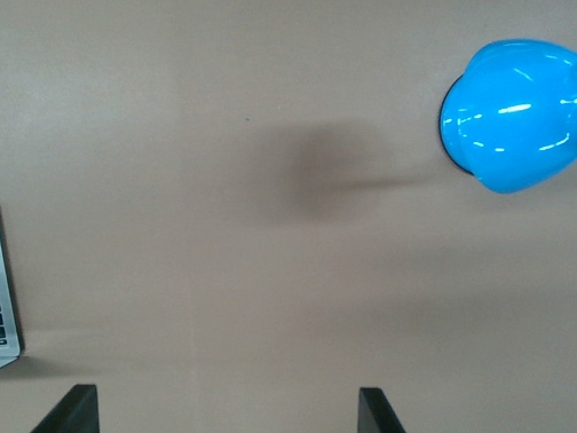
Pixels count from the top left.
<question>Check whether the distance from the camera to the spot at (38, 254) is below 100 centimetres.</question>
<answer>yes</answer>
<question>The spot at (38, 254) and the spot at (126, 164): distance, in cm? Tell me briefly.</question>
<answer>I'd say 16.7 centimetres.</answer>
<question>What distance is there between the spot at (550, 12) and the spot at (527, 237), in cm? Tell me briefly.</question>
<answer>Looks like 27.7 centimetres.</answer>
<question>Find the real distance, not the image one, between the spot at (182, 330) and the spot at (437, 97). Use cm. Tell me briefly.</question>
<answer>roughly 44.3 centimetres</answer>
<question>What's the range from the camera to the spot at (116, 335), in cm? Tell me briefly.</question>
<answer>It's 57.4 centimetres away.</answer>
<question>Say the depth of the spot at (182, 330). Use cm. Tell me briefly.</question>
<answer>About 58.0 centimetres.</answer>
